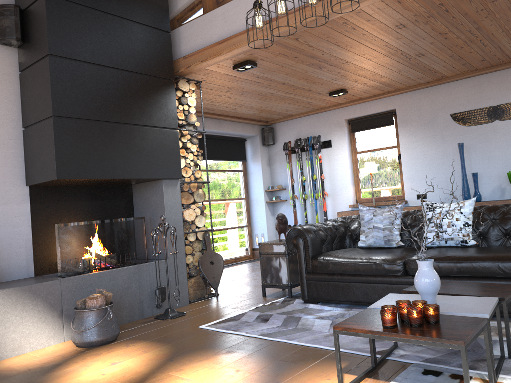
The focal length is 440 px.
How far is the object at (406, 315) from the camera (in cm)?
226.0
